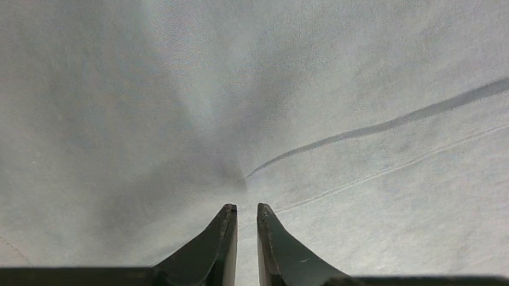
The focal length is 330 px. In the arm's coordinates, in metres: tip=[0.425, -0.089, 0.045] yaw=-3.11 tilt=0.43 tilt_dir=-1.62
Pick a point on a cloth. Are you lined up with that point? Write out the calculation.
Cloth: at (143, 96)
Where the gripper would land: (244, 183)
Offset right in the image: about -0.045 m
Offset up in the image: about 0.047 m
Image right, in the arm's axes = (cos(yaw), sin(yaw)) = (cos(-3.11), sin(-3.11)) = (-1.000, -0.032)
Image up, in the arm's axes = (-sin(yaw), cos(yaw)) = (0.032, -1.000)
Move = offset right * image right + offset up * image up = -0.045 * (-1.000, -0.032) + 0.047 * (0.032, -1.000) = (0.047, -0.046) m
Goal = tip + move = (0.425, -0.089) + (0.047, -0.046) = (0.472, -0.135) m
Distance to move = sqrt(0.047^2 + (-0.046)^2) = 0.066 m
Lined up (within 0.02 m)? 0.066 >= 0.02, so no
